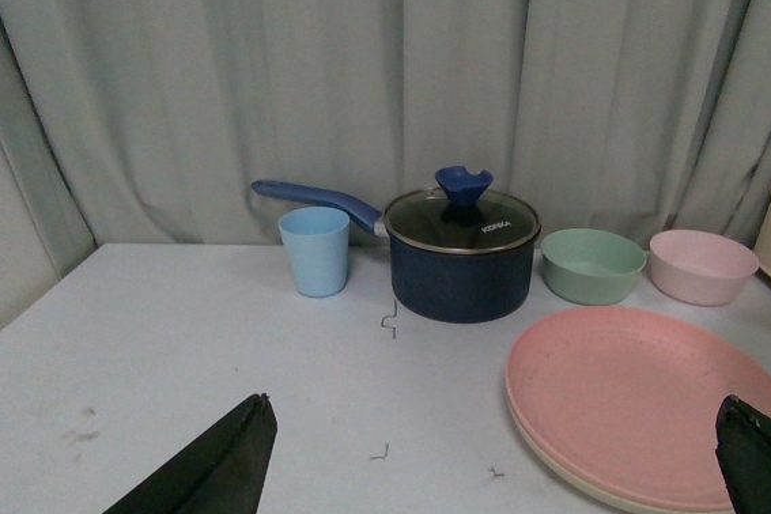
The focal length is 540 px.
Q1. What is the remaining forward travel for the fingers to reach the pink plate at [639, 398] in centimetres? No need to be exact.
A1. 28 centimeters

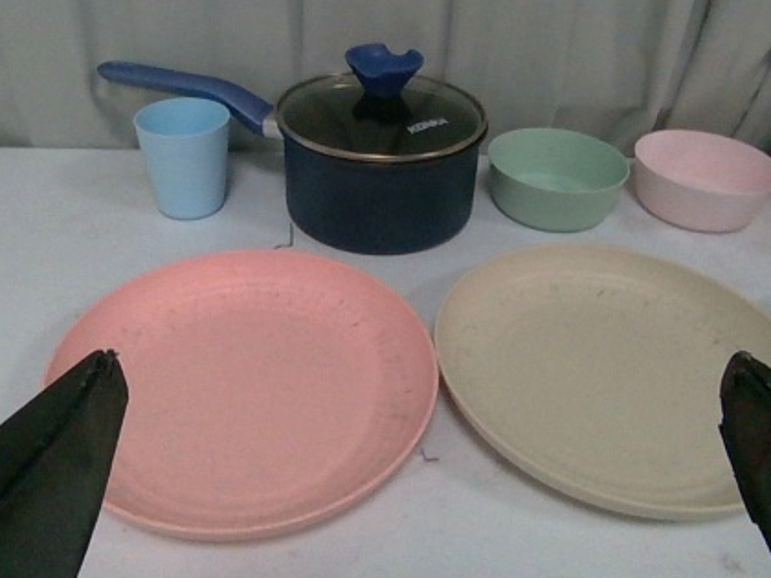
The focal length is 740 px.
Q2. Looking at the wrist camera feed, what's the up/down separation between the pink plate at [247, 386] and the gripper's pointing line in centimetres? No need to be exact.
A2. down 25 centimeters

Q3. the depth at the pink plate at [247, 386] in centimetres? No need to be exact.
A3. 45 centimeters

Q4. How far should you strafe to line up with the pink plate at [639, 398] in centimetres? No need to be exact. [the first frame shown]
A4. right 17 centimeters

